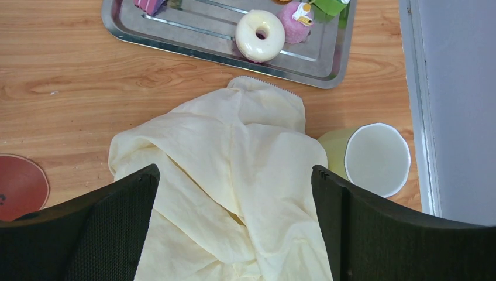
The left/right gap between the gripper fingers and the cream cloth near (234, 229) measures 0.6 cm left.
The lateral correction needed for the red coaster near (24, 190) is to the left.
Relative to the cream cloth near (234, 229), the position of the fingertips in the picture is higher.
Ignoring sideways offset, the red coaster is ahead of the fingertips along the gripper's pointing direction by 6.6 cm.
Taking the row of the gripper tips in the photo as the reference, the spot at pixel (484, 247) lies below it.
